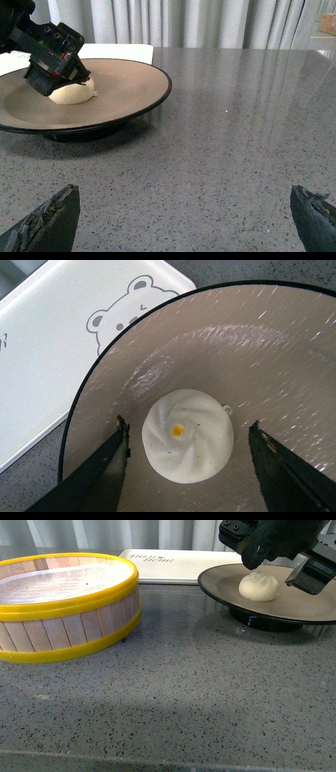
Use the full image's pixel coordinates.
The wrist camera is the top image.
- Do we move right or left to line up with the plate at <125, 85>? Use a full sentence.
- Compared with the jaws, the plate at <125, 85> is off to the left.
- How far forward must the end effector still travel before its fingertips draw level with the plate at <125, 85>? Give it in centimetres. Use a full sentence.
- To be level with the plate at <125, 85>, the gripper must still advance 27.1 centimetres.
